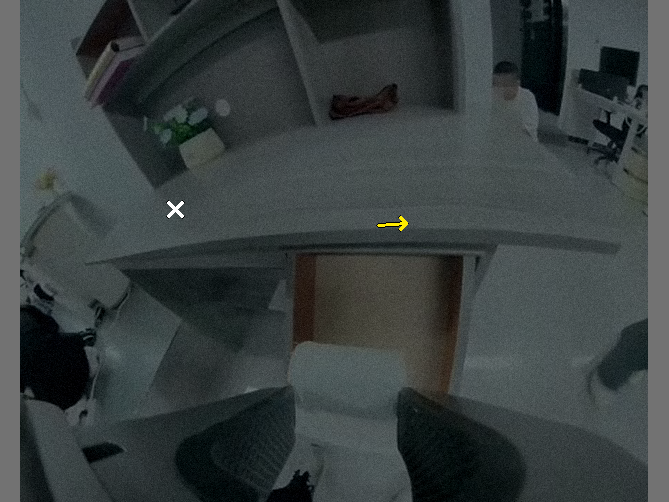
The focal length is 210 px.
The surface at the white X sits 32 cm from the camera.
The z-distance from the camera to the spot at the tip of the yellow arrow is 12 cm.
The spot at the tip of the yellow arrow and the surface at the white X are 37 cm apart.
